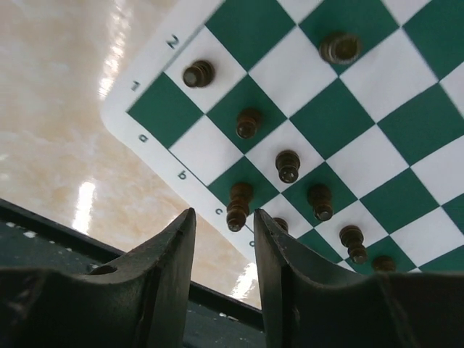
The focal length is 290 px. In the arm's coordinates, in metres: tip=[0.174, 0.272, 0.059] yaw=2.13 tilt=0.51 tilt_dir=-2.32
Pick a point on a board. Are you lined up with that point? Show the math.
Board: at (373, 126)
Going straight down, the gripper lands at: (236, 177)
Offset right in the image ~ 0.083 m
Offset up in the image ~ 0.040 m
Image right, in the arm's axes = (cos(yaw), sin(yaw)) = (cos(2.13), sin(2.13)) = (-0.531, 0.848)
Image up, in the arm's axes = (-sin(yaw), cos(yaw)) = (-0.848, -0.531)
Move = offset right * image right + offset up * image up = 0.083 * (-0.531, 0.848) + 0.040 * (-0.848, -0.531) = (-0.078, 0.049) m
Goal = tip + move = (0.174, 0.272) + (-0.078, 0.049) = (0.096, 0.321) m
Length of the move = sqrt((-0.078)**2 + 0.049**2) = 0.092 m
Lined up (within 0.02 m)? 0.092 >= 0.02, so no
